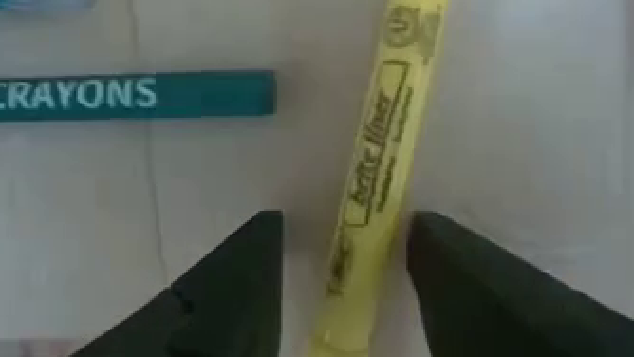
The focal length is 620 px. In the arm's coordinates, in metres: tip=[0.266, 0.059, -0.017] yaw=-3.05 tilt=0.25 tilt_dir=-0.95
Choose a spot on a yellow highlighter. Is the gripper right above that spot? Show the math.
Yellow highlighter: at (378, 107)
Spot straight below the gripper: (353, 235)
Gap right in the image ≈ 0.004 m
Gap up in the image ≈ 0.024 m
Image right, in the arm's axes = (cos(yaw), sin(yaw)) = (cos(-3.05), sin(-3.05)) = (-0.996, -0.091)
Image up, in the arm's axes = (-sin(yaw), cos(yaw)) = (0.091, -0.996)
Move = gap right × image right + gap up × image up = 0.004 × (-0.996, -0.091) + 0.024 × (0.091, -0.996) = (-0.002, -0.024) m
Goal = tip + move = (0.266, 0.059) + (-0.002, -0.024) = (0.264, 0.035) m
Length of the move = √((-0.002)² + (-0.024)²) = 0.024 m
Lined up (within 0.02 m)? 0.024 ≥ 0.02, so no
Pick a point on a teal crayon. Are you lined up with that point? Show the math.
Teal crayon: at (48, 97)
Spot straight below the gripper: (353, 235)
Gap right in the image ≈ -0.052 m
Gap up in the image ≈ 0.025 m
Image right, in the arm's axes = (cos(yaw), sin(yaw)) = (cos(-3.05), sin(-3.05)) = (-0.996, -0.091)
Image up, in the arm's axes = (-sin(yaw), cos(yaw)) = (0.091, -0.996)
Move = gap right × image right + gap up × image up = -0.052 × (-0.996, -0.091) + 0.025 × (0.091, -0.996) = (0.054, -0.020) m
Goal = tip + move = (0.266, 0.059) + (0.054, -0.020) = (0.320, 0.039) m
Length of the move = √(0.054² + (-0.020)²) = 0.058 m
Lined up (within 0.02 m)? 0.058 ≥ 0.02, so no
